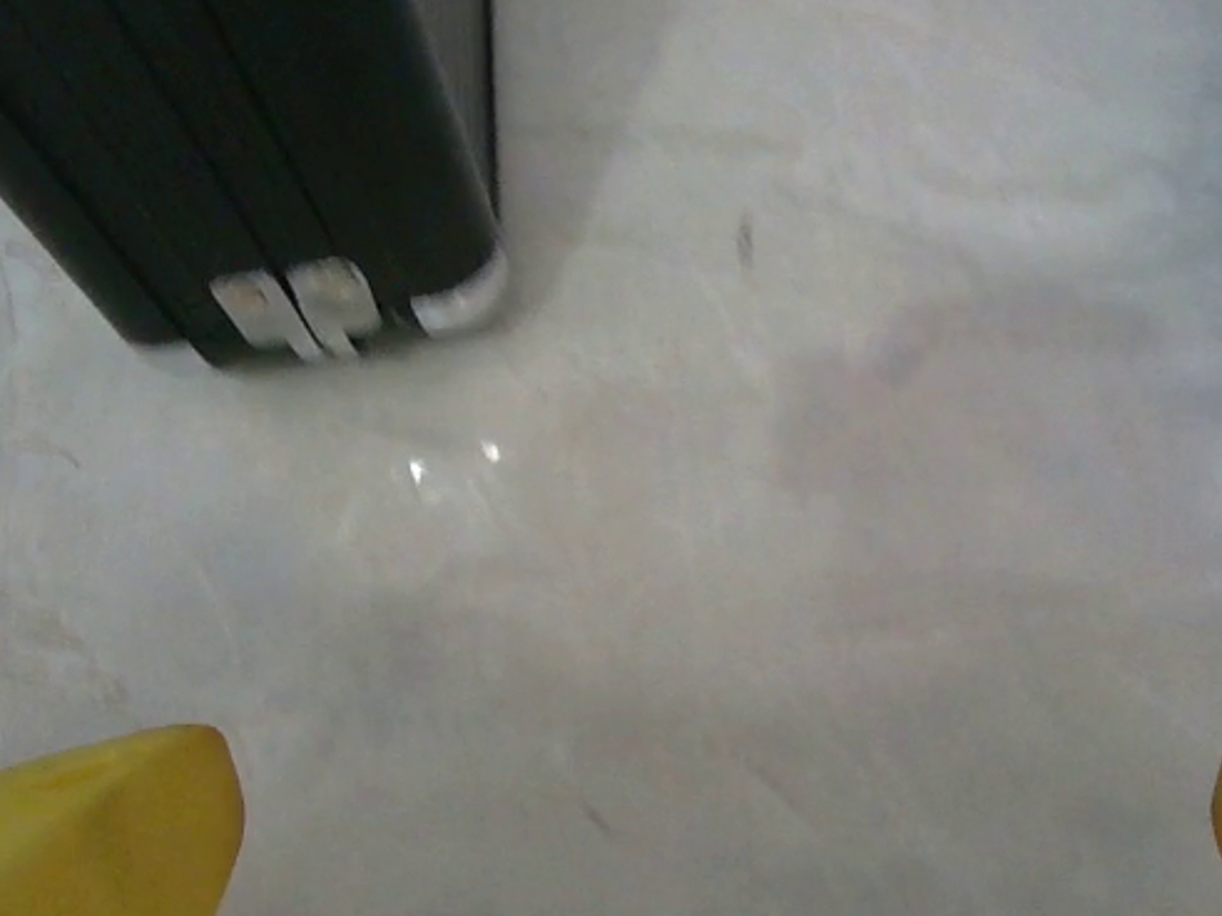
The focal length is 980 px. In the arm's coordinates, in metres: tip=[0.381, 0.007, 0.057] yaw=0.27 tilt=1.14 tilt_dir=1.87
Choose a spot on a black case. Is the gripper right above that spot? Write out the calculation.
Black case: pixel (212, 28)
Where the gripper would land: (738, 883)
Error right in the image ≈ -0.059 m
Error up in the image ≈ 0.078 m
Image right, in the arm's axes = (cos(yaw), sin(yaw)) = (cos(0.27), sin(0.27)) = (0.964, 0.267)
Image up, in the arm's axes = (-sin(yaw), cos(yaw)) = (-0.267, 0.964)
Move = error right × image right + error up × image up = -0.059 × (0.964, 0.267) + 0.078 × (-0.267, 0.964) = (-0.078, 0.059) m
Goal = tip + move = (0.381, 0.007) + (-0.078, 0.059) = (0.303, 0.066) m
Length of the move = √((-0.078)² + 0.059²) = 0.098 m
Lined up (within 0.02 m)? 0.098 ≥ 0.02, so no
